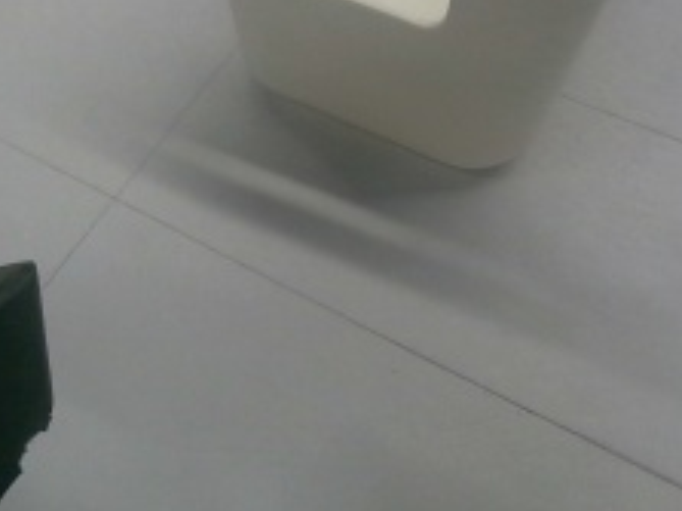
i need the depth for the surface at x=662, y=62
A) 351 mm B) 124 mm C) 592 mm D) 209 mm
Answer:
D) 209 mm
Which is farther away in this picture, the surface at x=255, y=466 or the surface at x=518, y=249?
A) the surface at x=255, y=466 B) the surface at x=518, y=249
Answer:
B) the surface at x=518, y=249
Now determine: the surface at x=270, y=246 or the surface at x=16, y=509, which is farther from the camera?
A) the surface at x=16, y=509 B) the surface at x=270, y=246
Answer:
B) the surface at x=270, y=246
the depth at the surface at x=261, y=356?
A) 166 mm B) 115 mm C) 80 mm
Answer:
A) 166 mm
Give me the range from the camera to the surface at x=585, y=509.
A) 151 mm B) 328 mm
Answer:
A) 151 mm
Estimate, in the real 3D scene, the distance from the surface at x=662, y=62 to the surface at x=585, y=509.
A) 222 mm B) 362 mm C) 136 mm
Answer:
C) 136 mm
